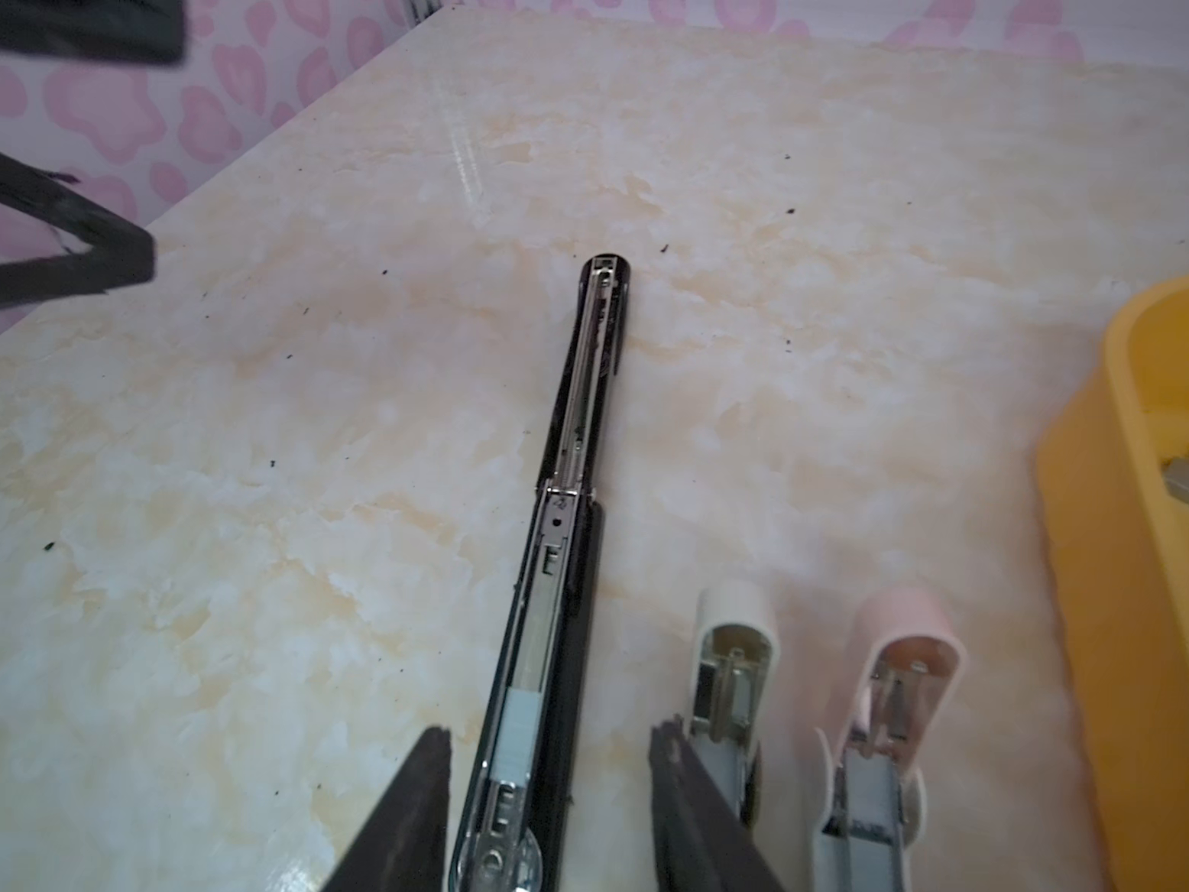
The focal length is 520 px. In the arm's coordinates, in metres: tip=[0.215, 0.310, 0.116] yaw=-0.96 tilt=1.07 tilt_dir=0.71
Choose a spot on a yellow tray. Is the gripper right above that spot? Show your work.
Yellow tray: at (1116, 556)
Where the gripper would land: (595, 787)
Error right in the picture ≈ 0.164 m
Error up in the picture ≈ 0.051 m
Picture right, in the arm's axes = (cos(yaw), sin(yaw)) = (cos(-0.96), sin(-0.96)) = (0.574, -0.819)
Picture up, in the arm's axes = (-sin(yaw), cos(yaw)) = (0.819, 0.574)
Move = error right * picture right + error up * picture up = 0.164 * (0.574, -0.819) + 0.051 * (0.819, 0.574) = (0.136, -0.105) m
Target = tip + move = (0.215, 0.310) + (0.136, -0.105) = (0.351, 0.205) m
Length of the move = sqrt(0.136^2 + (-0.105)^2) = 0.172 m
Lined up (within 0.02 m)? 0.172 >= 0.02, so no
